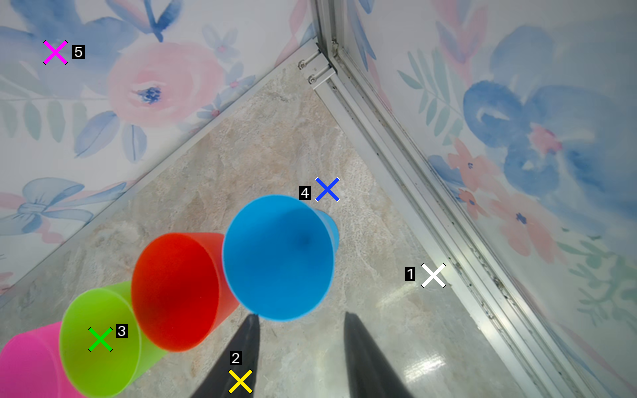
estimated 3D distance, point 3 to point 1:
36.9 centimeters
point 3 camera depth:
21.3 centimeters
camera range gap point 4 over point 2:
25.3 centimeters
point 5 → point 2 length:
31.0 centimeters
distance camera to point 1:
28.4 centimeters
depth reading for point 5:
20.7 centimeters
